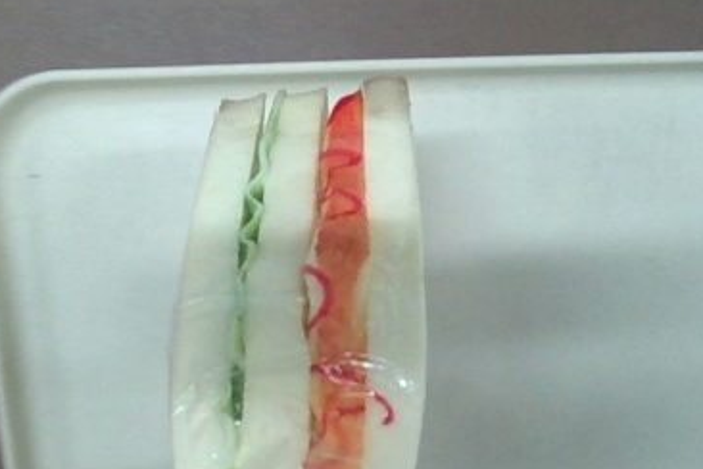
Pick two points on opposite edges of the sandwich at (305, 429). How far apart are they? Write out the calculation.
Physical size: about 4.6 cm
Endpoints: (171, 429), (421, 429)
Size in pixels = 421 - 171 = 250 px
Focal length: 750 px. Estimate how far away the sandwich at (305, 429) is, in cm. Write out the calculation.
Distance = focal length * physical size / size in pixels = 750 * 4.6 / 250 = 13.8 cm
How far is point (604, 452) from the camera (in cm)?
27.3
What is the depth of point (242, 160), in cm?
16.3
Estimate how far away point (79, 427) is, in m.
0.27
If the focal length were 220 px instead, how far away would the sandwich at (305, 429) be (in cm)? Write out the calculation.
Distance = focal length * physical size / size in pixels = 220 * 4.6 / 250 = 4.0 cm
